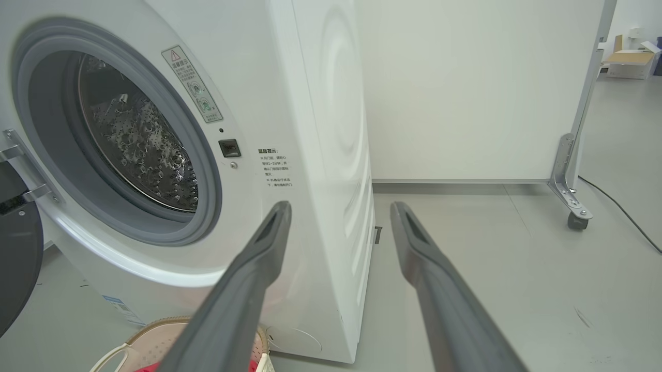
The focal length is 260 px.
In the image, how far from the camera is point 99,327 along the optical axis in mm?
687

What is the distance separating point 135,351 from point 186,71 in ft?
1.755

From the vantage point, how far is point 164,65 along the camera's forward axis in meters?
0.268

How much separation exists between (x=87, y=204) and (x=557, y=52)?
1.175 meters

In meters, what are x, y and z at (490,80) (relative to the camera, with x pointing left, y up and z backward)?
(-0.489, 0.367, -0.745)

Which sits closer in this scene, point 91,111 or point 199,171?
point 199,171

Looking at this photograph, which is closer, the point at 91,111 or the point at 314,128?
the point at 314,128

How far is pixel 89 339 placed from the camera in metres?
0.658

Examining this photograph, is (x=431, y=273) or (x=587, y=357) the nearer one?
(x=431, y=273)

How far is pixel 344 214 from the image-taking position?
0.440m

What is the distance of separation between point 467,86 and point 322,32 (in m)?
0.637

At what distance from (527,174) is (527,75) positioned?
12.89 inches

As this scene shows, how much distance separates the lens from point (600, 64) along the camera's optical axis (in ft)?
2.149

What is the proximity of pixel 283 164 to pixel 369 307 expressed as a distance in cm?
50.2

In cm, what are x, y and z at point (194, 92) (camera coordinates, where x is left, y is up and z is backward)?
(14.7, 12.1, -27.6)

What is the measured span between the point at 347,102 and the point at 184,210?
0.386 meters

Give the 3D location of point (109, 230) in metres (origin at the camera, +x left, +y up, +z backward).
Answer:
(0.405, -0.053, -0.459)

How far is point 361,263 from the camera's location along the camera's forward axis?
599 millimetres

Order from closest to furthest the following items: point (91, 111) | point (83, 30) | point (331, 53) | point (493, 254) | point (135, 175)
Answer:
point (83, 30)
point (331, 53)
point (91, 111)
point (135, 175)
point (493, 254)

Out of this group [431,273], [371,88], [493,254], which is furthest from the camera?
[371,88]

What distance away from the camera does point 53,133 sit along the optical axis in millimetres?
394

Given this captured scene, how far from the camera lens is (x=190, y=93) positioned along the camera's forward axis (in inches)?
10.91

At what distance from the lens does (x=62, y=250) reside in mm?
519
